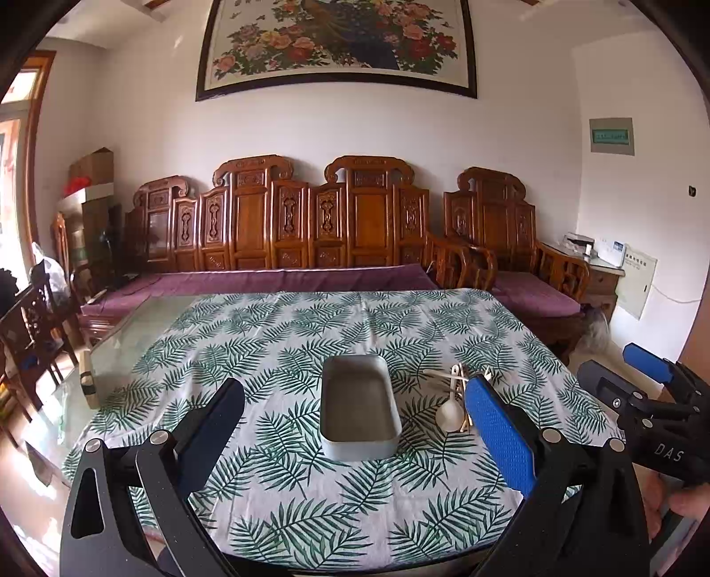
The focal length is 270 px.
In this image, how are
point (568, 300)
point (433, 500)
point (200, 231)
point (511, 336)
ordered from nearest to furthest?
1. point (433, 500)
2. point (511, 336)
3. point (568, 300)
4. point (200, 231)

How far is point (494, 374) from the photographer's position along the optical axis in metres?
0.550

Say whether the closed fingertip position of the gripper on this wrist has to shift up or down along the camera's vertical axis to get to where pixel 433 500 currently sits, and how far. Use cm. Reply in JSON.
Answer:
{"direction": "down", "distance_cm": 24.5}

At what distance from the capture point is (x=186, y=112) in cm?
122.6

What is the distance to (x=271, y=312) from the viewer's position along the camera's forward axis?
0.803m

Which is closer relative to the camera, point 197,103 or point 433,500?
point 433,500

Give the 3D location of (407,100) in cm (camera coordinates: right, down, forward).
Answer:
(31.6, -122.3, 130.9)

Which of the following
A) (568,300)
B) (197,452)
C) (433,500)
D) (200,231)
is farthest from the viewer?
(200,231)

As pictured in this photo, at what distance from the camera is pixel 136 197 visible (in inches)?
54.06

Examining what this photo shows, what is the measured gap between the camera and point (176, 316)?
761mm

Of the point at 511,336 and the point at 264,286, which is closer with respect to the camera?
the point at 511,336

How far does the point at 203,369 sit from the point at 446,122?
177.0cm

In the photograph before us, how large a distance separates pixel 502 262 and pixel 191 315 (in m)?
1.723

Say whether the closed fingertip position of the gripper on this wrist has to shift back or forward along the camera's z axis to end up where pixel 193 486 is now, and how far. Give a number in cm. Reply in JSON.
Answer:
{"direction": "back", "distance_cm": 6.9}

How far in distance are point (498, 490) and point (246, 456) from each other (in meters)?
0.397

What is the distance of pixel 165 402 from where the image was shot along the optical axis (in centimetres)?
43.2

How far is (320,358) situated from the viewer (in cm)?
61.0

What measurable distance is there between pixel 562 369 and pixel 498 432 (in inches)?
26.64

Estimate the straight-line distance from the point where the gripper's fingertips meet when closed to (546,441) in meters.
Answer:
0.092

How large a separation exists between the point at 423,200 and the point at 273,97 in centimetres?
113.1

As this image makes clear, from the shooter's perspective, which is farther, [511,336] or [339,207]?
[339,207]

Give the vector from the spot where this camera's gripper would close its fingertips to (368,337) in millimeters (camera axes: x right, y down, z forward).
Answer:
(33, 57, 560)

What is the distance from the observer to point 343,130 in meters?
1.384

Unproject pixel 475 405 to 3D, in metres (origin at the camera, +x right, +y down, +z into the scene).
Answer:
(0.052, 0.045, 0.105)

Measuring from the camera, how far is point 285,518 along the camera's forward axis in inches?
10.67

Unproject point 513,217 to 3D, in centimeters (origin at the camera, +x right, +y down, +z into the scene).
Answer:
(104.7, -56.1, 153.2)

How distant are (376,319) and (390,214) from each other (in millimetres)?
935
